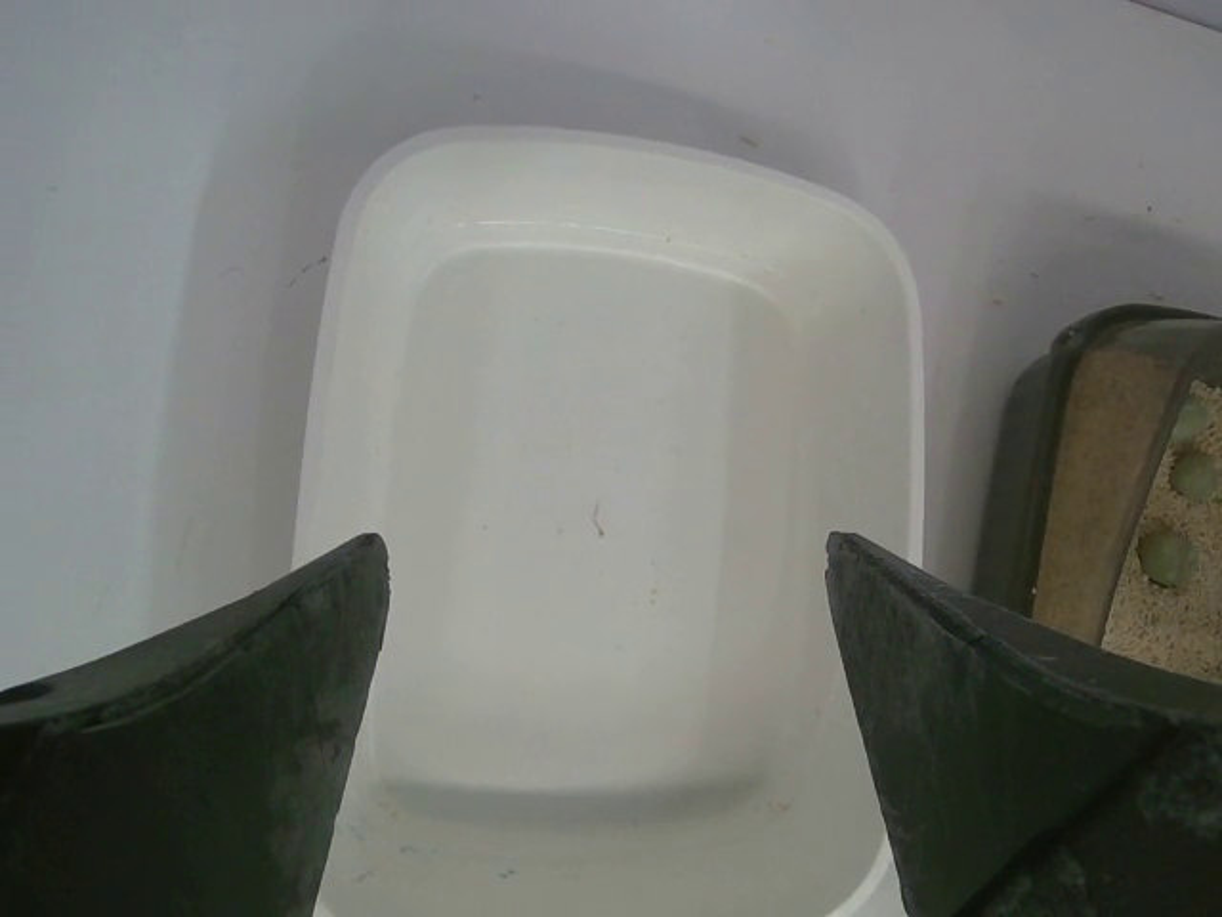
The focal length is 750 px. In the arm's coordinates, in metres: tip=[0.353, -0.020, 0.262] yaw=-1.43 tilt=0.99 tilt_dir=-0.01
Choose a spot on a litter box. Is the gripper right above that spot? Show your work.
Litter box: pixel (617, 371)
Where the gripper would land: (509, 540)
Offset right in the picture ~ 0.058 m
Offset up in the picture ~ 0.091 m
Picture right, in the arm's axes = (cos(yaw), sin(yaw)) = (cos(-1.43), sin(-1.43)) = (0.140, -0.990)
Picture up, in the arm's axes = (-sin(yaw), cos(yaw)) = (0.990, 0.140)
Move = offset right * picture right + offset up * picture up = 0.058 * (0.140, -0.990) + 0.091 * (0.990, 0.140) = (0.098, -0.045) m
Goal = tip + move = (0.353, -0.020) + (0.098, -0.045) = (0.451, -0.065) m
Distance to move = sqrt(0.098**2 + (-0.045)**2) = 0.108 m
Lined up (within 0.02 m)? 0.108 >= 0.02, so no
